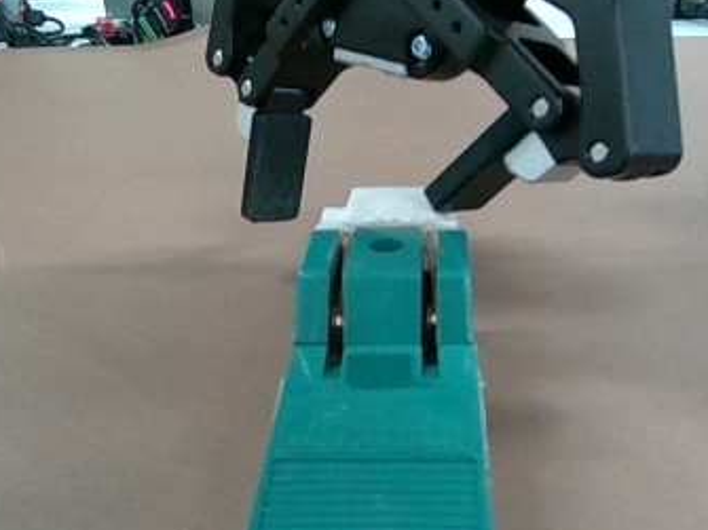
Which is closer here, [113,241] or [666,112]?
[666,112]

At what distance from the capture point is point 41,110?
0.527m

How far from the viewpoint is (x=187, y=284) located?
0.967 ft

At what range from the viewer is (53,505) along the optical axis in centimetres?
18.8

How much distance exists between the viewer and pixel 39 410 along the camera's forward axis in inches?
8.83

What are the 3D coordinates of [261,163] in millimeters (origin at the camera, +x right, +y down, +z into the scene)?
(-31, -34, 283)

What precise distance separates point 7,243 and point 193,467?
0.581 ft

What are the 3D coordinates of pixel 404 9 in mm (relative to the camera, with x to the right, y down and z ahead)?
(14, -70, 230)

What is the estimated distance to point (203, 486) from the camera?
0.632ft

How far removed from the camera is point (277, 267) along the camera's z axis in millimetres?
306

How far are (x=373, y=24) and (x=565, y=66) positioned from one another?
5.7 centimetres

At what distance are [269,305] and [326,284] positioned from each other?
0.296 ft

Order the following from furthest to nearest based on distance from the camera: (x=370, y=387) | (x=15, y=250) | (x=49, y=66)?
1. (x=49, y=66)
2. (x=15, y=250)
3. (x=370, y=387)

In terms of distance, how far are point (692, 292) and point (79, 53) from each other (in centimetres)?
56.5

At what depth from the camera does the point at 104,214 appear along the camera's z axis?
0.359 m

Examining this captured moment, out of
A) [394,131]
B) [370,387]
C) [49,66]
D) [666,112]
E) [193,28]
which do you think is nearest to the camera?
[370,387]

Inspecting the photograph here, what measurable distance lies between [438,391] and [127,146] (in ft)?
1.062

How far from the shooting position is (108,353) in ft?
0.827

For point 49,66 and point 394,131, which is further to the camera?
point 49,66

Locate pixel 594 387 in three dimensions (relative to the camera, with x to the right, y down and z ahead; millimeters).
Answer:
(68, 35, 226)

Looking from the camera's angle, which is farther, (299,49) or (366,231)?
(299,49)

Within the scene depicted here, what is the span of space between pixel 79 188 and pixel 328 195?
11.8 centimetres

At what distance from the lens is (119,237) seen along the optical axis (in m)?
0.336
